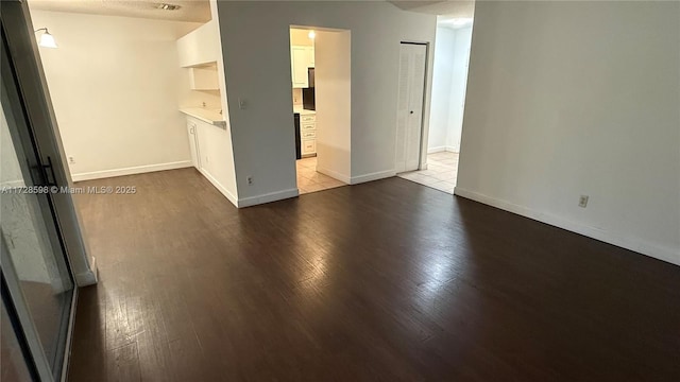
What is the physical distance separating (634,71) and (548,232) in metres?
1.52

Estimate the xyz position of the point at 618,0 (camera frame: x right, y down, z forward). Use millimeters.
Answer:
(2220, -1518, 2715)

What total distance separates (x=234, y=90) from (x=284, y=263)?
1.98m

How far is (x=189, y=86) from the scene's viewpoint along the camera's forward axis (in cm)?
562

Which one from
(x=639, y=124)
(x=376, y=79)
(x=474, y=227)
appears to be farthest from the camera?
(x=376, y=79)

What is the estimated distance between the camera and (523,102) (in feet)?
11.5

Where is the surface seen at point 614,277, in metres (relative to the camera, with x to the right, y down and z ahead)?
(2.06, 0.65, 2.56)

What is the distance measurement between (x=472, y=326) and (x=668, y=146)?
7.18 feet

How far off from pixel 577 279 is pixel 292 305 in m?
2.10

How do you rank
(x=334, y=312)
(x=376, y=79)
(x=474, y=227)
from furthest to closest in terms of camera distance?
1. (x=376, y=79)
2. (x=474, y=227)
3. (x=334, y=312)

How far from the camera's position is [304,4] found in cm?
380

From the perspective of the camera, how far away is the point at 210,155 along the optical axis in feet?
15.6

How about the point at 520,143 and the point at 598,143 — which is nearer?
the point at 598,143

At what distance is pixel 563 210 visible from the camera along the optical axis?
3381mm

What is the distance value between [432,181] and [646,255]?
8.34ft

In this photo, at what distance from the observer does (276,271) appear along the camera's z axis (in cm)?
267

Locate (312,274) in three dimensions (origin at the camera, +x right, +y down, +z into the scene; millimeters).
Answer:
(-209, 642, 2627)

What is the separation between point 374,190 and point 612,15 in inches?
115

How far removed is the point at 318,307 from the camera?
224 cm

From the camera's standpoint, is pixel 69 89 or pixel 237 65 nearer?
pixel 237 65

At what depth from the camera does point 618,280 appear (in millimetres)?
2521

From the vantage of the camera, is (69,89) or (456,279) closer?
(456,279)

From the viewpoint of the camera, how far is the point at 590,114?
119 inches
